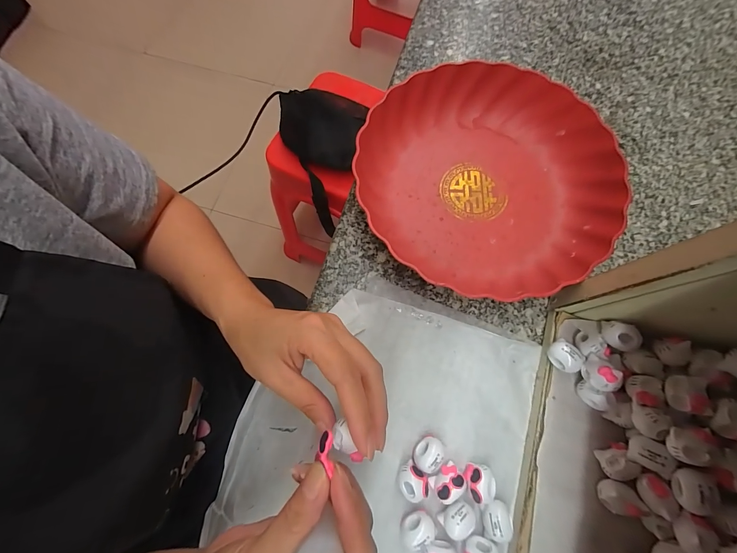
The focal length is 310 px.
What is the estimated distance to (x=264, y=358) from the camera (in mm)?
192

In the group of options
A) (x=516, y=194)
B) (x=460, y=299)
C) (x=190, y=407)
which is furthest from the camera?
(x=516, y=194)

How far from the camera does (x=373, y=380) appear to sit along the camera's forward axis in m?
0.185

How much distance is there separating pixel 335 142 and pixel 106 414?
534mm

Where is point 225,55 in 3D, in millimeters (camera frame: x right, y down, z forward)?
(-892, -1382, 1940)

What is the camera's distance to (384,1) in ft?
5.682

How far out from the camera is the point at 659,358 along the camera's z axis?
9.05 inches

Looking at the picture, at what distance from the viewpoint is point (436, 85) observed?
0.325 metres

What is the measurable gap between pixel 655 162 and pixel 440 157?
23.9 centimetres

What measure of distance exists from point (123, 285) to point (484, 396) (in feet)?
0.943

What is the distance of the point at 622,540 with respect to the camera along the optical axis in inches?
8.85

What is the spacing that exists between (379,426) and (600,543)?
202 millimetres

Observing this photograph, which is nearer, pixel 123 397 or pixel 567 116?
pixel 123 397

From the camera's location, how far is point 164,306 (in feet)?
0.796

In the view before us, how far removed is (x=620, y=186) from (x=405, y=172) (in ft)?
0.652

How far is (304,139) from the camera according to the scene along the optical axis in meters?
0.618

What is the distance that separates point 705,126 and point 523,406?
15.48 inches

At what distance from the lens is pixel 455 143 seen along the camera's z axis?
1.129ft

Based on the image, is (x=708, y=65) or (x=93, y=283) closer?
(x=93, y=283)

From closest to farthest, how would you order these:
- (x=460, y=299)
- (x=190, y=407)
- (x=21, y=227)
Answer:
(x=21, y=227), (x=190, y=407), (x=460, y=299)

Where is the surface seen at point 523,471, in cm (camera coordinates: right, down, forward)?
(12.3, 15.5, 24.6)

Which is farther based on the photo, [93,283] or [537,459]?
[537,459]

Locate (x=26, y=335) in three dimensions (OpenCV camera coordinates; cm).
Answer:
(-17.0, 3.0, 15.4)
